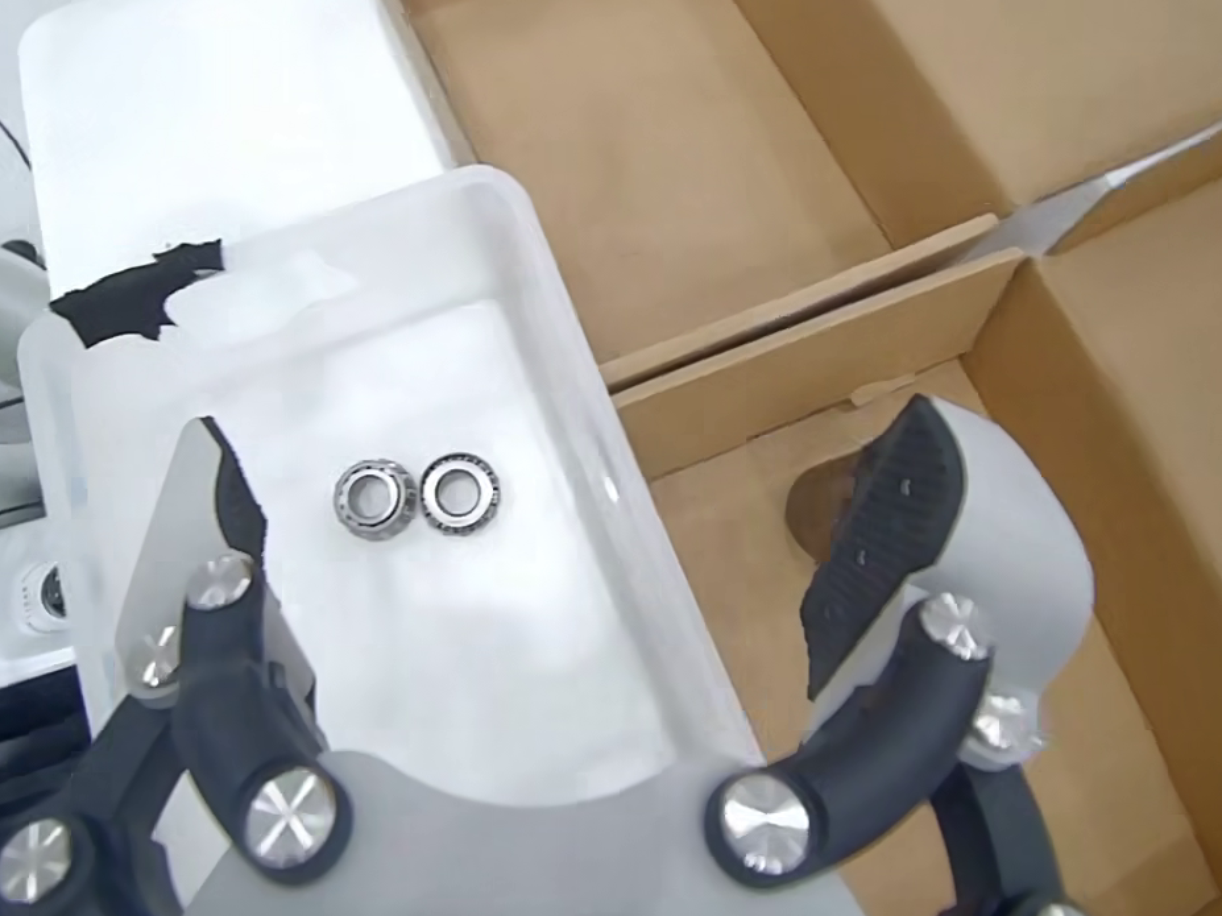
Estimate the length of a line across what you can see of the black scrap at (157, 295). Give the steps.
Physical span ~ 6.1 cm
Endpoints: (76, 331), (223, 267)
Span in the image = sqrt((223 - 76)**2 + (331 - 267)**2) = 160 px
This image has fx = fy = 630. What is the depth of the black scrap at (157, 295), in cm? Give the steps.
Depth = focal length * physical span / span in the image = 630 * 6.1 / 160 = 24.0 cm
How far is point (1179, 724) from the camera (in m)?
0.251
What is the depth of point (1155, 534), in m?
0.240
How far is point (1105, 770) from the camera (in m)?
0.263
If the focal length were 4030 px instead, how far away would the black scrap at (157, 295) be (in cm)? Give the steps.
Depth = focal length * physical span / span in the image = 4030 * 6.1 / 160 = 153.6 cm
